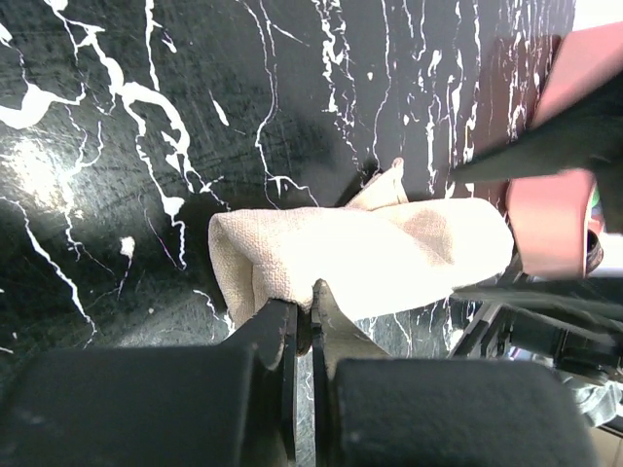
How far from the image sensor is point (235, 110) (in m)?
0.148

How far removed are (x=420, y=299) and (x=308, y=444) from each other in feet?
0.375

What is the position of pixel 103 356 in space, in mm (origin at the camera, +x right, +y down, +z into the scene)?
(-19, 11, 34)

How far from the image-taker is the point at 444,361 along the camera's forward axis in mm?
34

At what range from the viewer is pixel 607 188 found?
0.629 feet

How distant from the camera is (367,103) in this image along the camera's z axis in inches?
8.35

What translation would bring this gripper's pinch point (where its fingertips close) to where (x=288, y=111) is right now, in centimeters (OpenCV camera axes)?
(-0.9, -7.5, 2.0)

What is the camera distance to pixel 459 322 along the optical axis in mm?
405

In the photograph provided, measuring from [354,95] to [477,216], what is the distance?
0.116 metres

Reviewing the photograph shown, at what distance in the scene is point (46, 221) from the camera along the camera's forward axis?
10.8cm

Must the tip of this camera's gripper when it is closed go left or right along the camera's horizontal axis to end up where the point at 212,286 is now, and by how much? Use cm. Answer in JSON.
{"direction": "left", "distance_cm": 3.9}

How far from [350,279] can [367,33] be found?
5.25 inches

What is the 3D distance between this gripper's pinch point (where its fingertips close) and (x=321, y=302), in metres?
0.034

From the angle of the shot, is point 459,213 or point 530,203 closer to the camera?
point 459,213

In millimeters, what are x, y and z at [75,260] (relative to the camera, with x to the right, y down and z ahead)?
(-73, 7, 115)

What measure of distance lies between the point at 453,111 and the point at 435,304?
0.546 feet

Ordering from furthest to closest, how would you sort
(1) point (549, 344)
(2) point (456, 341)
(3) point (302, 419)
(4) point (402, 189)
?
(1) point (549, 344)
(2) point (456, 341)
(4) point (402, 189)
(3) point (302, 419)

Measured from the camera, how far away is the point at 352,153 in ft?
0.690

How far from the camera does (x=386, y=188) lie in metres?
0.227

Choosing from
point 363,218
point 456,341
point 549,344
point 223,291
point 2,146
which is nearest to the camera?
point 2,146

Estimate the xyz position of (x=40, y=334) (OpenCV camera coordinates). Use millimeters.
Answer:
(-81, 29, 112)

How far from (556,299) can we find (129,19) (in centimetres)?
18.8

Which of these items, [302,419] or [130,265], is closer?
[130,265]

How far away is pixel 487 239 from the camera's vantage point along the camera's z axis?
24.2 centimetres

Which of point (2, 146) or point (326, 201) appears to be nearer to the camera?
point (2, 146)

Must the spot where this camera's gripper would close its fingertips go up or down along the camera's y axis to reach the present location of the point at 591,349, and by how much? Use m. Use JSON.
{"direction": "down", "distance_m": 0.115}

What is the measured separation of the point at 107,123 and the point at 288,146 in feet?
0.256
